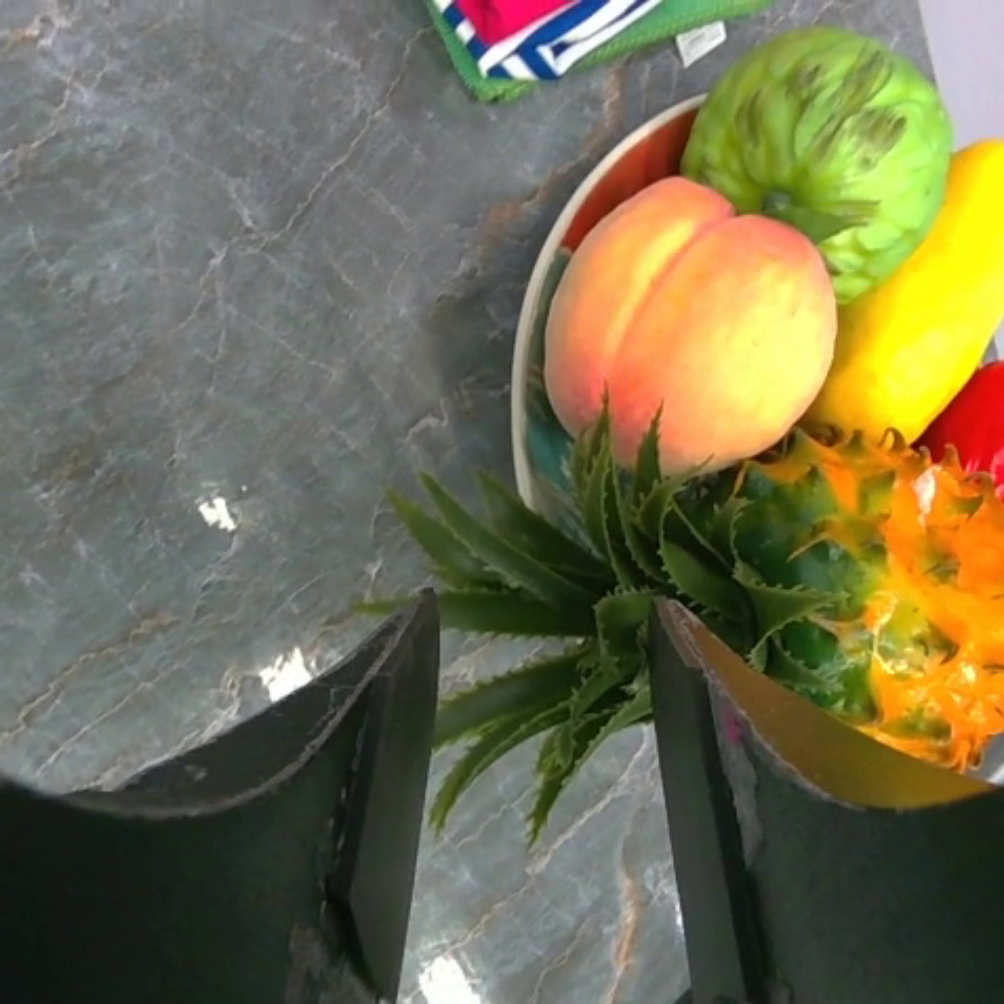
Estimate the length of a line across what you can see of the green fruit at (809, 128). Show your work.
Actual size ≈ 6.8 cm
Edge pixels: (732, 66), (928, 225)
Apparent size = √((928 - 732)² + (225 - 66)²) = 252 px
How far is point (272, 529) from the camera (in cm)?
21.6
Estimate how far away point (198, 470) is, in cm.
20.6
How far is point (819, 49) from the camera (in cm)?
20.9
